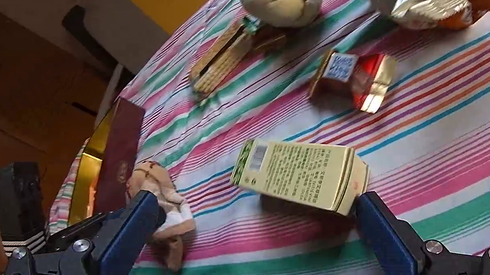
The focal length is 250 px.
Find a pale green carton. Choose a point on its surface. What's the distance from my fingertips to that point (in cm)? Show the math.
Where the fingertips would meet: at (257, 189), depth ≈ 12.9 cm
Pale green carton: at (297, 175), depth ≈ 11.8 cm
Forward = object depth − fingertip depth = 11.8 − 12.9 = -1.1 cm
Right of the fingertips ≈ 1.9 cm
Down from the fingertips ≈ -1.0 cm
Total distance = √(forward² + right² + down²) = √((-1.1)² + 1.9² + (-1.0)²) = 2.4 cm
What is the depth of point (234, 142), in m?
0.21
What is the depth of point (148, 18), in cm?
101.3
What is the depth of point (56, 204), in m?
0.71
